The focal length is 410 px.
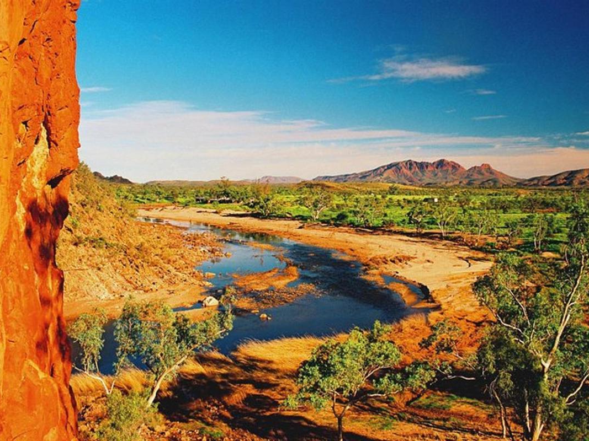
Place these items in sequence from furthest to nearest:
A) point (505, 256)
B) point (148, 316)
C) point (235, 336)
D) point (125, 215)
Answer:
1. point (125, 215)
2. point (235, 336)
3. point (148, 316)
4. point (505, 256)

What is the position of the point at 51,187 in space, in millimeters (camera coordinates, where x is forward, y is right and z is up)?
(15182, -8828, 1213)

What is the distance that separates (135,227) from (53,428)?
62169mm

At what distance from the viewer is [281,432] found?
89.0 feet

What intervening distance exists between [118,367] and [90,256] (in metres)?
32.9

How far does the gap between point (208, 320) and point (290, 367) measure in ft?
41.8

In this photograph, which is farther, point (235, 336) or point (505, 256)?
point (235, 336)

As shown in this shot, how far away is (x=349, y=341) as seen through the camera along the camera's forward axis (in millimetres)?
23453

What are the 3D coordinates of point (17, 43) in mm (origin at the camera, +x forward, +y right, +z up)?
(10755, -7123, 4550)

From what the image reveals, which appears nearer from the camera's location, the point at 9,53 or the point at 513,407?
the point at 9,53

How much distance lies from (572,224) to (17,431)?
2749 centimetres

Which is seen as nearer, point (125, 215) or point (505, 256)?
point (505, 256)

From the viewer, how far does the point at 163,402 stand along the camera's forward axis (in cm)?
3062

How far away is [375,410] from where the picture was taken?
30.0 metres

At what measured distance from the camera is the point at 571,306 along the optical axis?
2428 cm

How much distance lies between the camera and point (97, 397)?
2955 centimetres

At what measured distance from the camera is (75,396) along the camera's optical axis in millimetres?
29251

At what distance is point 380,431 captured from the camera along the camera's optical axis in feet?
88.4

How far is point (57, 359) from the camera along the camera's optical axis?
1476 cm

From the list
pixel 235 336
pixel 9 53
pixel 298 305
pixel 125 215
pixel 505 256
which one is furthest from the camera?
pixel 125 215

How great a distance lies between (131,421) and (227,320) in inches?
342

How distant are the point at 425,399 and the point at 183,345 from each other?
1871 cm

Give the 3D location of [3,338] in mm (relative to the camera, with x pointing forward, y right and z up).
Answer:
(11047, -7676, -3128)
